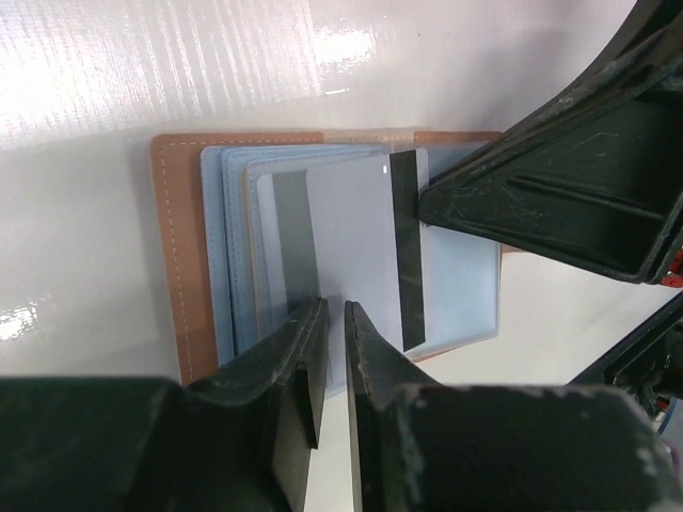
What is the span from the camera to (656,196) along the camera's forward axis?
0.442 feet

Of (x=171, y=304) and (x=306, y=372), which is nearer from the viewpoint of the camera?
(x=306, y=372)

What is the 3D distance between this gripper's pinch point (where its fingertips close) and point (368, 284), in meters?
0.022

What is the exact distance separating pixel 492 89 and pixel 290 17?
0.104 meters

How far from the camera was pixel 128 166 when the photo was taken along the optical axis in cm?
12.2

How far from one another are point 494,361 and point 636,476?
0.226 m

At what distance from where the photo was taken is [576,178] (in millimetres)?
140

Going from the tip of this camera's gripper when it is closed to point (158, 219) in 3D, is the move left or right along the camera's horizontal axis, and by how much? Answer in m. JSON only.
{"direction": "left", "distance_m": 0.052}

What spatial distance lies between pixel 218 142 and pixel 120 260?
4.7 cm

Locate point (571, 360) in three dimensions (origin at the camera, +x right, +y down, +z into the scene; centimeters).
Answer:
(16.2, 7.3, 29.2)

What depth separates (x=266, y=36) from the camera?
13.5 centimetres

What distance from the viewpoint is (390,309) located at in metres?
0.172

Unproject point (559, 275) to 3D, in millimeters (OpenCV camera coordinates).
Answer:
(136, 11, 258)

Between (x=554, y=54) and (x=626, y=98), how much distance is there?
0.353ft

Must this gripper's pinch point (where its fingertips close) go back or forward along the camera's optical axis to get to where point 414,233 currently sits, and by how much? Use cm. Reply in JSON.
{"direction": "forward", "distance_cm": 2.1}

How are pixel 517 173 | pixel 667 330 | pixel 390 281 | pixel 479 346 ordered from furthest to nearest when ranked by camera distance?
pixel 667 330
pixel 479 346
pixel 390 281
pixel 517 173

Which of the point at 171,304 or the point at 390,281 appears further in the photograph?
the point at 390,281

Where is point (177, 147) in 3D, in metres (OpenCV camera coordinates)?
(-0.050, -0.033, 0.127)

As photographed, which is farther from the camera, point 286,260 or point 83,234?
point 286,260

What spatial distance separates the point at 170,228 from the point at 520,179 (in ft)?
0.392

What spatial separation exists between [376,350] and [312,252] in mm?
62

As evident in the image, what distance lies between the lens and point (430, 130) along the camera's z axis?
6.98 inches

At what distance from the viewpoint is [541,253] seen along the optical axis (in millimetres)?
152

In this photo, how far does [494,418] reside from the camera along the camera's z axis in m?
0.032

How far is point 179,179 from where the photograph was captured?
129 millimetres

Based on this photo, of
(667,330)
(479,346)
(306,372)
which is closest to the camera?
(306,372)

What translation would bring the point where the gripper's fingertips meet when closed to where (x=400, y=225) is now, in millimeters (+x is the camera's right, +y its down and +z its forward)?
(28, -29, 16)
